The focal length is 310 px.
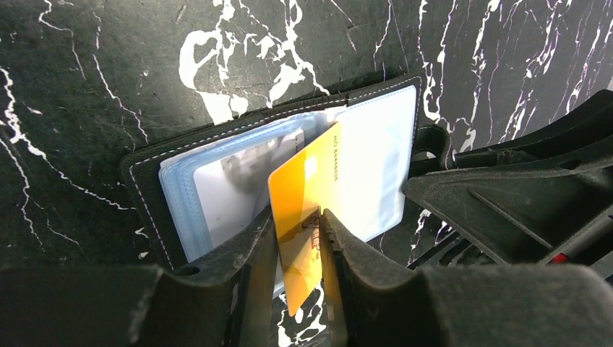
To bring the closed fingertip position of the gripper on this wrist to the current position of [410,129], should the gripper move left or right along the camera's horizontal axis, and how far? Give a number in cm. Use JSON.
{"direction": "right", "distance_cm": 6.5}

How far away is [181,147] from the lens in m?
0.12

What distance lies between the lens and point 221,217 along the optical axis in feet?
0.43

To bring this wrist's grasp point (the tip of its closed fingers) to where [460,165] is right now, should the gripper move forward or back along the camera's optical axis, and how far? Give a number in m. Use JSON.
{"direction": "forward", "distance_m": 0.046}

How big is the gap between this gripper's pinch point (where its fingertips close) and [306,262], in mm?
27

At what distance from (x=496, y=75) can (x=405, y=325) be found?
26.3 cm

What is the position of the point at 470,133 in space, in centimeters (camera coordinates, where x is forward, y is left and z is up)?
(24.9, -13.7, 3.5)

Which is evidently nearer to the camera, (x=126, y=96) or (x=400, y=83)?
(x=126, y=96)

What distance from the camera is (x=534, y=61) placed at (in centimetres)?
26.5

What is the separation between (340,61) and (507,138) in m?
0.23

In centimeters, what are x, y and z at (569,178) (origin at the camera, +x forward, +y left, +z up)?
(15.2, -13.2, -0.1)

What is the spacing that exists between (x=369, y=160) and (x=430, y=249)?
16.8 cm

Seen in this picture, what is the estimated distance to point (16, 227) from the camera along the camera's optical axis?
10.0 cm

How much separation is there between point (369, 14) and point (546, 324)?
14.8 cm

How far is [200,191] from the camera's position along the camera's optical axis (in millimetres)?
120

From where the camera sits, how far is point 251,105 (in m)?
0.13

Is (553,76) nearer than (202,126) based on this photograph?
No

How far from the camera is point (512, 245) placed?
174mm

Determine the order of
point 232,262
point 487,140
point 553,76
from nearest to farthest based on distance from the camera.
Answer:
1. point 232,262
2. point 487,140
3. point 553,76

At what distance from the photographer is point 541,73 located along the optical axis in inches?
11.15

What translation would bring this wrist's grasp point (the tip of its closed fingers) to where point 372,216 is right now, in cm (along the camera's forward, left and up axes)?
(4.4, -4.7, -0.7)

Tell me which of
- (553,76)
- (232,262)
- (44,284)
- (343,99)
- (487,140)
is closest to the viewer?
(44,284)

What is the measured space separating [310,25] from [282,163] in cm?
6.0

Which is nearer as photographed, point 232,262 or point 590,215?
point 232,262

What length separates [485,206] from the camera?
0.17 metres

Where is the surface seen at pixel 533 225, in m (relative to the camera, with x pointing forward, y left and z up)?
(0.165, -0.124, -0.026)

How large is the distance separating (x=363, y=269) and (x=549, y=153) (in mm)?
171
